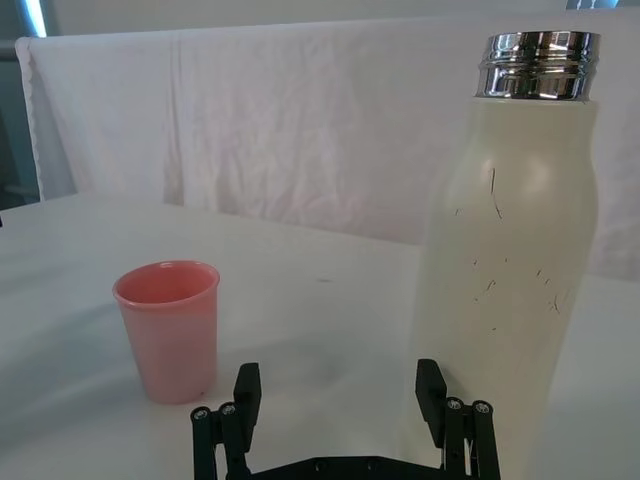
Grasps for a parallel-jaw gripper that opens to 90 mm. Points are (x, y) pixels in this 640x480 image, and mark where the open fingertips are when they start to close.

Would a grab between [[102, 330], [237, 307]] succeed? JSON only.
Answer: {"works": true}

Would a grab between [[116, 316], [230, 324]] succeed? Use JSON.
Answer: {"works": true}

